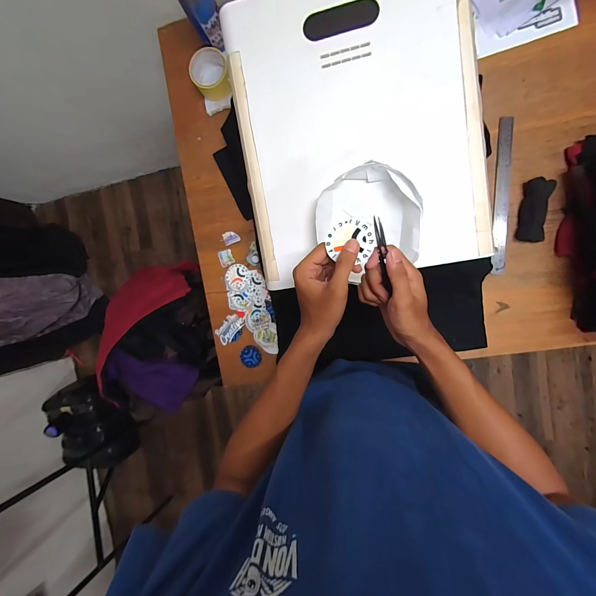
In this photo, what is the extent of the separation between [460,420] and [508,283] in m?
0.42

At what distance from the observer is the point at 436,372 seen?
0.37 metres

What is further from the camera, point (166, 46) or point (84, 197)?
point (84, 197)

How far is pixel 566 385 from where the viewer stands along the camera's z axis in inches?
53.81

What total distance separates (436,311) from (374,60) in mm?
510

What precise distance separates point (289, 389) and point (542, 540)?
268mm

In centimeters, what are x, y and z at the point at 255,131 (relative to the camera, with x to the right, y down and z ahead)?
(-7.6, -29.9, 51.0)

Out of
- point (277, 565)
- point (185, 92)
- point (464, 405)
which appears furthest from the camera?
point (185, 92)

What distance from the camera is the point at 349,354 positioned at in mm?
625

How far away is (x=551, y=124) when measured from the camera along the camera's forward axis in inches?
22.89

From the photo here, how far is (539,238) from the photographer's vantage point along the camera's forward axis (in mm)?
589

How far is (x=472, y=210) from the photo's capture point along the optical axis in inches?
18.65

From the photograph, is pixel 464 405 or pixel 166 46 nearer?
pixel 464 405

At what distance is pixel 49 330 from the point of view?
1.58 m

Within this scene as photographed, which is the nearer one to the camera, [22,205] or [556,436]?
[556,436]

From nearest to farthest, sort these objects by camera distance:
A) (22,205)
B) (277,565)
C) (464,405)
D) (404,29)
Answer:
(277,565)
(464,405)
(404,29)
(22,205)

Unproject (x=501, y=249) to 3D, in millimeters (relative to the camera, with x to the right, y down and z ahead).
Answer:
(447, -106, 626)

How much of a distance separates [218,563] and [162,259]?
1595mm

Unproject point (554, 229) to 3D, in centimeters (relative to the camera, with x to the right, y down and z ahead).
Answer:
(54.6, -14.6, 60.7)

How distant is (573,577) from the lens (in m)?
0.20

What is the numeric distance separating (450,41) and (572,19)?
0.35 meters

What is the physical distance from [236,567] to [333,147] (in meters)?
0.58

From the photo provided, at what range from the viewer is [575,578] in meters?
0.20
